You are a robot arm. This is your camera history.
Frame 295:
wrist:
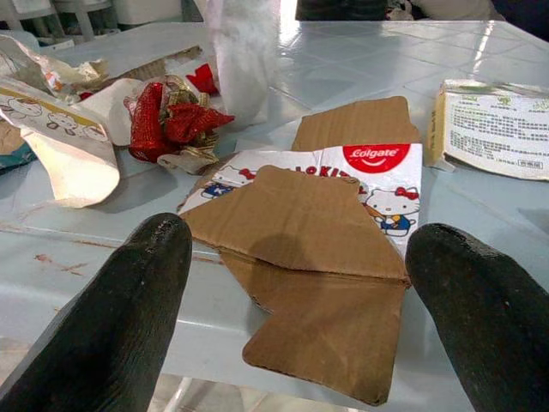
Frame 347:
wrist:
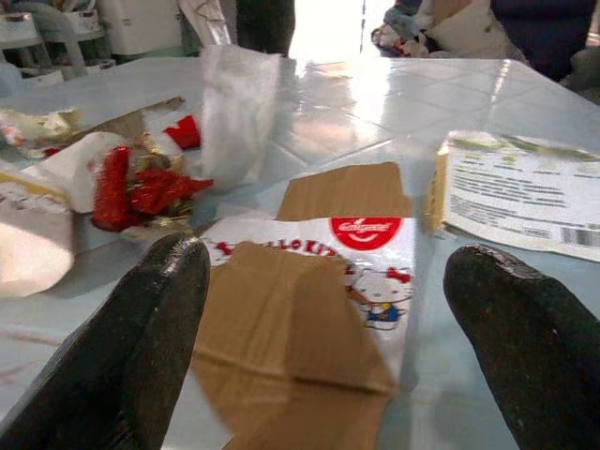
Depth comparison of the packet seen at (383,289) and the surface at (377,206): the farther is the surface at (377,206).
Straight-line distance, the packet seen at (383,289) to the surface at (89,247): 15.2 centimetres.
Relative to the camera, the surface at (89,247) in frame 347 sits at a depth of 20.0 centimetres.
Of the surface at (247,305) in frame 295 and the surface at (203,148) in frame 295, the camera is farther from the surface at (203,148) in frame 295.
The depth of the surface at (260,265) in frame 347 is 17.0 centimetres.
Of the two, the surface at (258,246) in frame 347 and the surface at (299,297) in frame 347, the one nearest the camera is the surface at (299,297) in frame 347.
